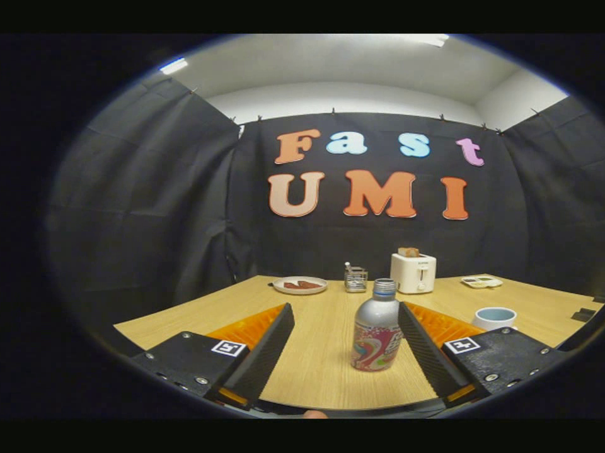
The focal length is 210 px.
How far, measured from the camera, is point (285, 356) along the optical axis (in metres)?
0.270

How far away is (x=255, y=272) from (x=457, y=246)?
0.958 metres

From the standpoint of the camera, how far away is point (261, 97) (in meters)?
1.285

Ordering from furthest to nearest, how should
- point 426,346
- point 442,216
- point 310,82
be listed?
point 310,82
point 442,216
point 426,346

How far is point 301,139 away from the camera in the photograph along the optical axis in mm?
957

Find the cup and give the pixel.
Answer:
(494, 318)

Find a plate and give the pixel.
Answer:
[299, 285]

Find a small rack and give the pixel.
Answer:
(356, 279)

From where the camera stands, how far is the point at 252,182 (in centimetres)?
99.4

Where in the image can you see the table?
(315, 359)

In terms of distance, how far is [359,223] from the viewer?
0.850 meters

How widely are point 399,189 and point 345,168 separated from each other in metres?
0.264

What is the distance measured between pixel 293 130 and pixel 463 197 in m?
0.934

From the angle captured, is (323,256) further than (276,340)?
Yes

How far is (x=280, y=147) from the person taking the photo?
3.209 ft

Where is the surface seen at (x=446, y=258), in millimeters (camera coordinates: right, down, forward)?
(630, 159, 742)

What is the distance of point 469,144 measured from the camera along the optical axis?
754 millimetres

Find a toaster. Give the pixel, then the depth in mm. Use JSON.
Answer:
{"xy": [413, 272], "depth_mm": 576}

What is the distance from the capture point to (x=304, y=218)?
0.911m

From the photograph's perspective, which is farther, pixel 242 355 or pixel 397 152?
pixel 397 152

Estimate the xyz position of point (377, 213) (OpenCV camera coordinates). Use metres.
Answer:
(0.318, -0.065, 0.835)

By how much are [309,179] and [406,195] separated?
0.440 m

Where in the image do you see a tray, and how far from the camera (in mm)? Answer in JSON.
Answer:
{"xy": [482, 282], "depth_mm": 556}
